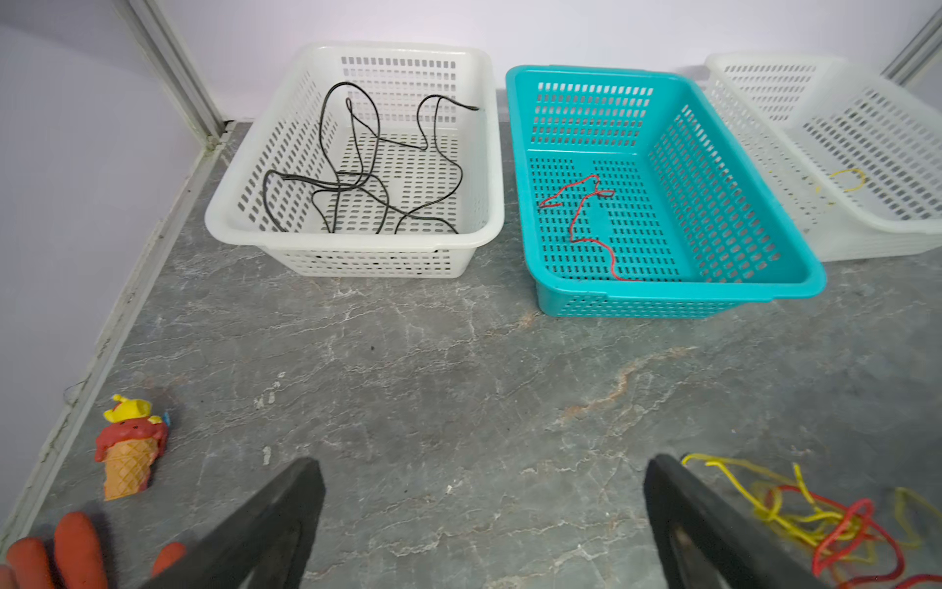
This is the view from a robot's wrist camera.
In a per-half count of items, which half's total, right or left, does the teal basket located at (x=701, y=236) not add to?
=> Left
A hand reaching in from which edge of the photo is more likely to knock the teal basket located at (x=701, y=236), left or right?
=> Right
